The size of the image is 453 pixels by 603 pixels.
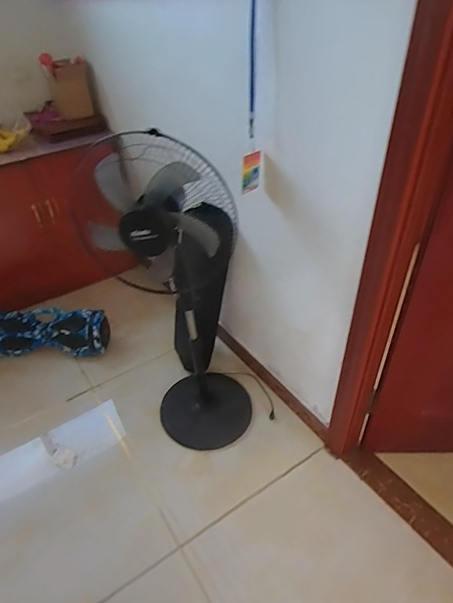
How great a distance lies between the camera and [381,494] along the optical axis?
1.431 metres

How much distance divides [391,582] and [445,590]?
13.7cm

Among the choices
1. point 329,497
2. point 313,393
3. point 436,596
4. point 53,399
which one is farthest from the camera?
point 53,399

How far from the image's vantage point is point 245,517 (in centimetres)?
134.5

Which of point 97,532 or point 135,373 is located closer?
point 97,532

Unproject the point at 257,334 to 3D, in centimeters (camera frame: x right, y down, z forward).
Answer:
(13.2, 14.4, 174.0)

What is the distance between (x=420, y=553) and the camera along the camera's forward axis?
1214 millimetres

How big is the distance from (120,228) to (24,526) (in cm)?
110.0

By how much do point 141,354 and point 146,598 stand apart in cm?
103.6

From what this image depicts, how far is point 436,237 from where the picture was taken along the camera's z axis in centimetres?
98.9

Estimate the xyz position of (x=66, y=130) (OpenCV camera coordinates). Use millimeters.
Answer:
(-849, -907, 2135)

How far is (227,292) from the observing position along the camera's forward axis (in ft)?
5.884

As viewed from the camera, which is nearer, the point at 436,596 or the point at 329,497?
the point at 436,596

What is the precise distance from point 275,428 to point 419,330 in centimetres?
70.7

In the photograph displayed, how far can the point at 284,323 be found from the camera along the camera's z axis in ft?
5.236

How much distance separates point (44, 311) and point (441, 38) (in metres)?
1.832

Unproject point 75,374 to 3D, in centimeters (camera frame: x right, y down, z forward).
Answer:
(-71.7, 34.7, 187.6)

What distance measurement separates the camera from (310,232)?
1.346m

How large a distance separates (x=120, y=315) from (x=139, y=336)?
192 mm

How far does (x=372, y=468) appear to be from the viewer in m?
1.493

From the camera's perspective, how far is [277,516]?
1341 mm

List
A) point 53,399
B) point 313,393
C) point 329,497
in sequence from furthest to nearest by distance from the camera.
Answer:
1. point 53,399
2. point 313,393
3. point 329,497

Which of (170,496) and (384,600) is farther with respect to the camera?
(170,496)
